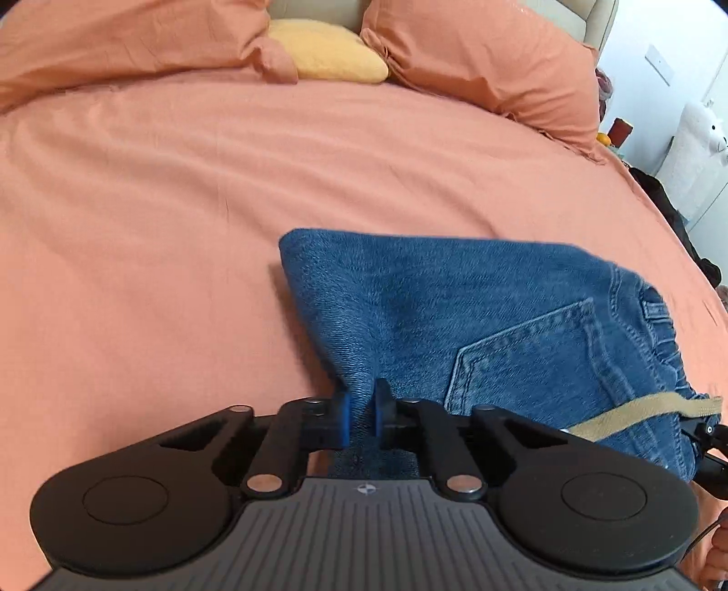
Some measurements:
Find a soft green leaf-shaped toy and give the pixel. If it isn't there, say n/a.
n/a
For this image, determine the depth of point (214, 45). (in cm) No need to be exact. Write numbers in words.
thirty-nine centimetres
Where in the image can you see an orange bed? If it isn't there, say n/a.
(159, 204)
